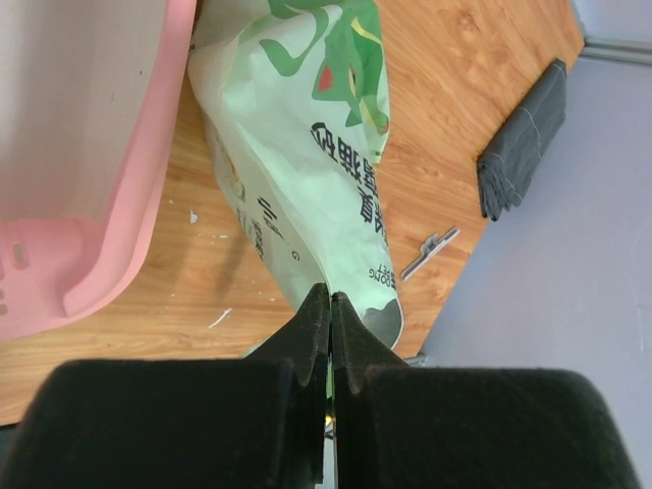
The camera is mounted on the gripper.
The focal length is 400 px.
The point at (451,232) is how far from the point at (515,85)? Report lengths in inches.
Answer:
Roughly 10.5 in.
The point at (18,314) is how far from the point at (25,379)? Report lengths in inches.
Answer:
Roughly 6.4 in.
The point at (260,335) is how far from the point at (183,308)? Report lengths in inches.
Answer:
Roughly 5.0 in.
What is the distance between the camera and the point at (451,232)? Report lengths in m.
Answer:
Approximately 0.728 m.
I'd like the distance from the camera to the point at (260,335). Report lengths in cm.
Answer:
Roughly 52.3 cm from the viewpoint.
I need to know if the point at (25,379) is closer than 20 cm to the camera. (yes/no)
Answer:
No.
